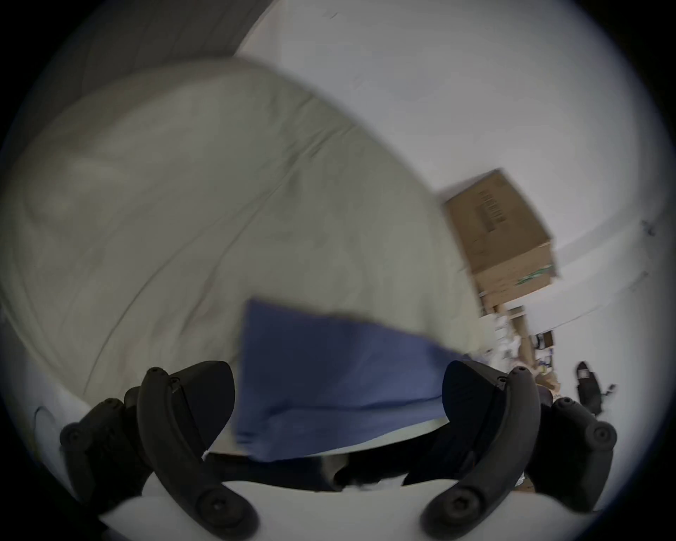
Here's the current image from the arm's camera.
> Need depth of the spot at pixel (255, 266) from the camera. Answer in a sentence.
The distance from the camera to the spot at pixel (255, 266) comes out to 19.7 centimetres.
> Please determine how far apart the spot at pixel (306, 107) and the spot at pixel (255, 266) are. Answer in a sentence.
The spot at pixel (306, 107) and the spot at pixel (255, 266) sit about 53.3 centimetres from each other.
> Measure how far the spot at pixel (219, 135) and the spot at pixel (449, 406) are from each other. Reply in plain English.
Straight-line distance, the spot at pixel (219, 135) to the spot at pixel (449, 406): 38.9 centimetres.
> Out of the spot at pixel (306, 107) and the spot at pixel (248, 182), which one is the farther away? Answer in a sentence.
In this photo, of the spot at pixel (306, 107) and the spot at pixel (248, 182), the more distant one is the spot at pixel (306, 107).
